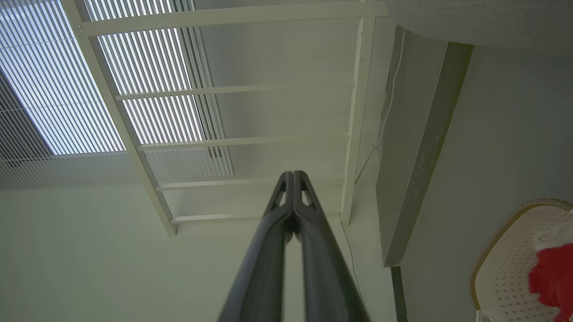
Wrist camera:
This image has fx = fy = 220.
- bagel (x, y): not in frame
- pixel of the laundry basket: (506, 268)
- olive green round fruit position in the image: not in frame
